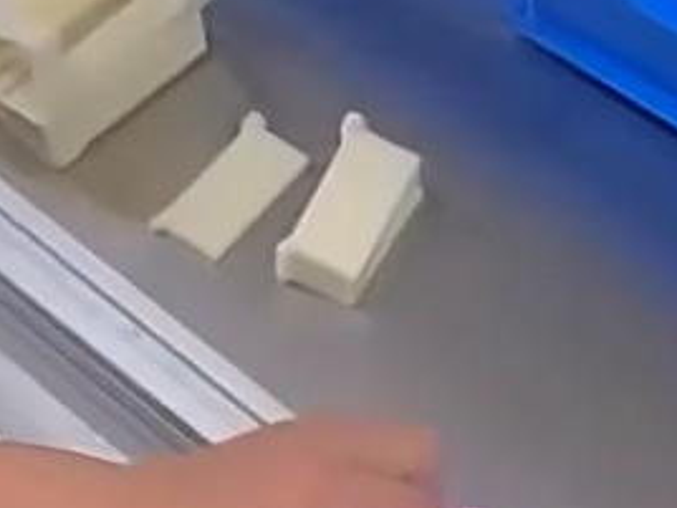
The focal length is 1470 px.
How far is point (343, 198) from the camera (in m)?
0.665
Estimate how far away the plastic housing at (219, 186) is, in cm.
70.9
